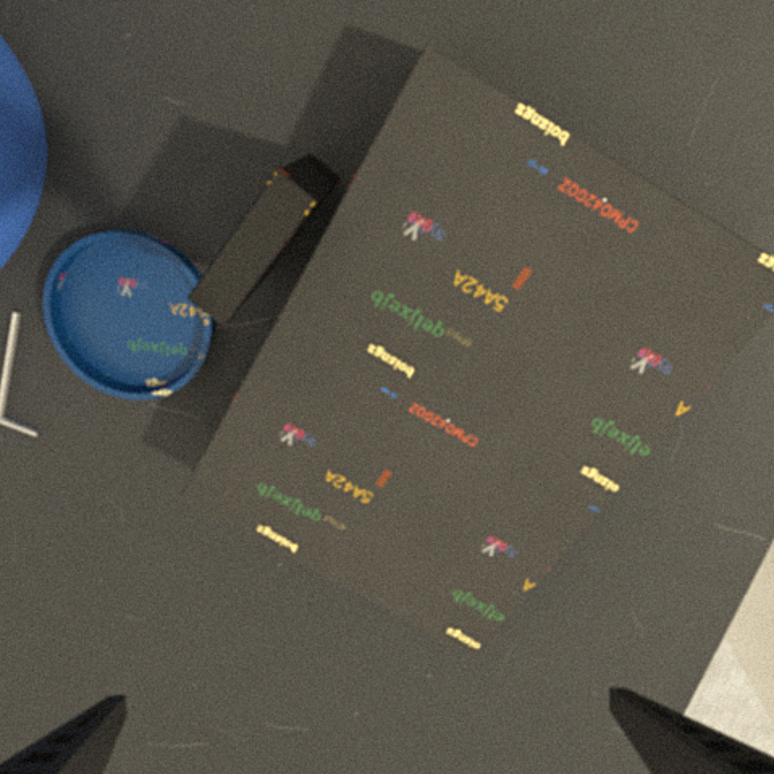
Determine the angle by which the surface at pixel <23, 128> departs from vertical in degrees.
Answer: 13 degrees
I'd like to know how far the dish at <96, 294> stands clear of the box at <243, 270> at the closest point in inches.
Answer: 1 inch
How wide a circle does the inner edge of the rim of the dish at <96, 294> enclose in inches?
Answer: 4 inches
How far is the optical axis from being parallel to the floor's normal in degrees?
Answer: 22 degrees
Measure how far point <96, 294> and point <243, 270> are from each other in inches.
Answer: 6 inches
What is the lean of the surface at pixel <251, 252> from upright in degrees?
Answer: 90 degrees
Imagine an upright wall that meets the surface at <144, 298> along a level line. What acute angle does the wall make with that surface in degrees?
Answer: 90 degrees
